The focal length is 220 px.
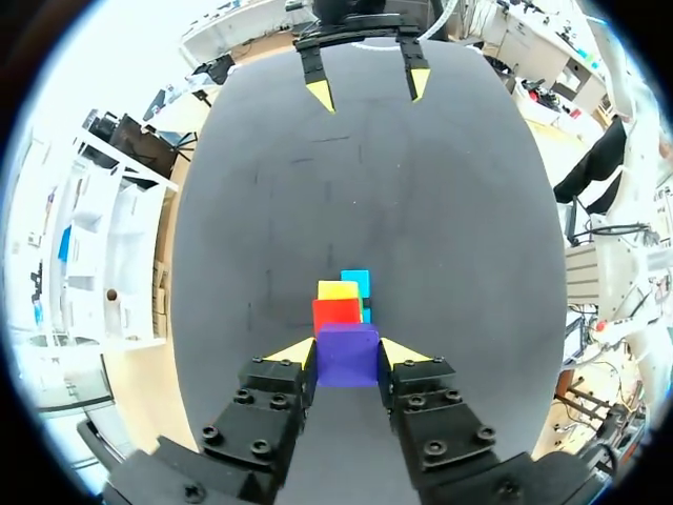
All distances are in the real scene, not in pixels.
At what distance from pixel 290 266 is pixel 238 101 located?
40.0 centimetres

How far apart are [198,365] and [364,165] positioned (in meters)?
0.415

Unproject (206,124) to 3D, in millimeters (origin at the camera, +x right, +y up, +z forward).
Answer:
(-316, 300, 360)

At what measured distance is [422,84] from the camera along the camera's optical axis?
0.544ft

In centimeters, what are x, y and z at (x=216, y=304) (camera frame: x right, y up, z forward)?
(-19.8, -7.2, 28.9)

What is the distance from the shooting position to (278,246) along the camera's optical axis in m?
0.289

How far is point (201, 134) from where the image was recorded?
14.03 inches

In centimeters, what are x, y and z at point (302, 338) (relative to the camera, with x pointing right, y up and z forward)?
(-5.7, -10.4, 26.7)

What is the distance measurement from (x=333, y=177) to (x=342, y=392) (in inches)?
11.49

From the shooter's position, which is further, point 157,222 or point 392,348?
point 157,222

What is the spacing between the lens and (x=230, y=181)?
0.319m

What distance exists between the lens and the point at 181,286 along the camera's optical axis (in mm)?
304

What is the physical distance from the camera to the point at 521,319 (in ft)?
0.762

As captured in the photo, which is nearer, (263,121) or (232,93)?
(263,121)

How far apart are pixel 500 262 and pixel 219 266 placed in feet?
1.329

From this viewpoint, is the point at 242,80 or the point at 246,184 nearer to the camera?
the point at 246,184

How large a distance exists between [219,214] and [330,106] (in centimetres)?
24.2

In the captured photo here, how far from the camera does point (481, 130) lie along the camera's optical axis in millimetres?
278

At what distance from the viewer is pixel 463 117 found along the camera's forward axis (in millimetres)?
285

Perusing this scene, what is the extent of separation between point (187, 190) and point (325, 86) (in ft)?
1.086

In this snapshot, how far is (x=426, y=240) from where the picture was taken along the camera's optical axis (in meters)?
0.267

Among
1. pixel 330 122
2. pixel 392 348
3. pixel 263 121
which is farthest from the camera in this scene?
pixel 263 121

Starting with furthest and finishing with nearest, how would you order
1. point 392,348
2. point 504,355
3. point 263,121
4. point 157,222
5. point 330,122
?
point 157,222
point 263,121
point 330,122
point 504,355
point 392,348
